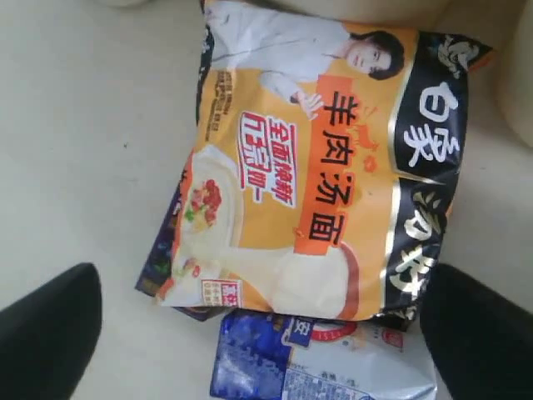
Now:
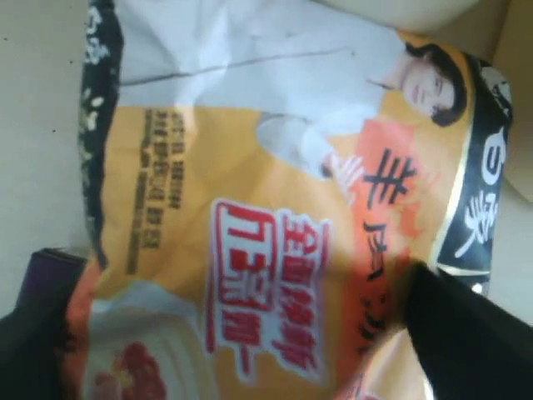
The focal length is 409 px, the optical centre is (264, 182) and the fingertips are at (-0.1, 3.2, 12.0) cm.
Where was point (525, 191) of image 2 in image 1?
[525, 137]
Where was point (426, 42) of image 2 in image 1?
[372, 30]
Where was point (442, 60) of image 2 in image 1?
[385, 40]
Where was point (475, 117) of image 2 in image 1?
[411, 75]
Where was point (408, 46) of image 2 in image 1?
[352, 34]
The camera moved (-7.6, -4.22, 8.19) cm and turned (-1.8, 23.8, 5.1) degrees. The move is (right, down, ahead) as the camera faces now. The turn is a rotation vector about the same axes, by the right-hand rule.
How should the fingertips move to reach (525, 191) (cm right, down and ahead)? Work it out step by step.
Same point in image 1: (525, 137)
Lens distortion: small
Corrected for the turn = (525, 137) rotated by (1.8, -23.8, -5.1) degrees = (323, 118)
Disparity in x = 323 - 525 = -202 px
Pixels from centre = 323 - 264 = 59 px
Depth = (focal length * move right - pixels from centre * move ahead) / disparity = (409 * (-7.6) - 59 * 8.19) / (-202) = (-3108.4 - 483.21) / (-202) = -3591.61 / (-202) = 17.8 cm
Right of the camera: about 11.2 cm
Down from the camera: about 0.4 cm
Offset = (right, down, depth) - fingertips = (11.2, 0.4, 17.8) - (-0.1, 3.2, 12.0) = (11.3, -2.8, 5.8) cm
Between the fingers? no
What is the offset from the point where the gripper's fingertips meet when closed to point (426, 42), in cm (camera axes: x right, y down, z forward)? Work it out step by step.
Same point in image 1: (372, 30)
Lens distortion: small
Corrected for the turn = (372, 30) rotated by (1.8, -23.8, -5.1) degrees = (185, 16)
Disparity in x = 185 - 426 = -241 px
Pixels from centre = 185 - 264 = -79 px
Depth = (focal length * move right - pixels from centre * move ahead) / disparity = (409 * (-7.6) - (-79) * 8.19) / (-241) = (-3108.4 - (-647.01)) / (-241) = -2461.39 / (-241) = 10.2 cm
Right of the camera = (x - centre x) * depth / focal length = (426 - 264) * 10.2 / 409 = 4.0 cm
Down from the camera = (y - centre y) * depth / focal length = (42 - 182) * 10.2 / 409 = -3.5 cm
Offset = (right, down, depth) - fingertips = (4.0, -3.5, 10.2) - (-0.1, 3.2, 12.0) = (4.1, -6.7, -1.8) cm
Between the fingers? no
